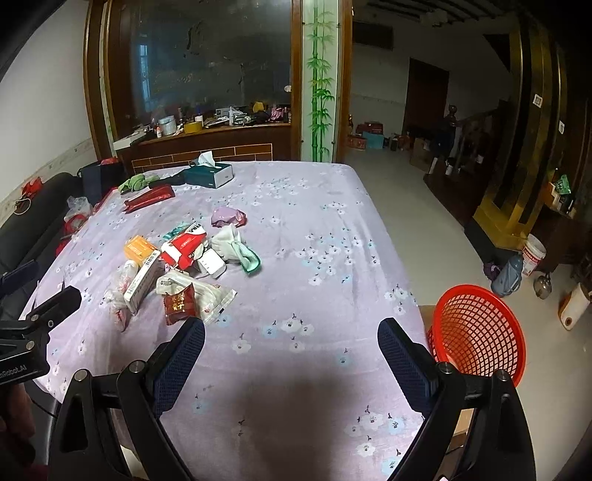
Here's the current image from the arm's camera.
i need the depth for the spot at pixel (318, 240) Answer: Maybe 0.448 m.
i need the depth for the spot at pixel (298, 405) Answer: Maybe 0.217 m.
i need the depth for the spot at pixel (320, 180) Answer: Maybe 0.676 m.
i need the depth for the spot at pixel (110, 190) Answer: Maybe 1.103 m.
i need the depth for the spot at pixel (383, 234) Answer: Maybe 0.462 m.
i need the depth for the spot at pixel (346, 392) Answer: Maybe 0.226 m.
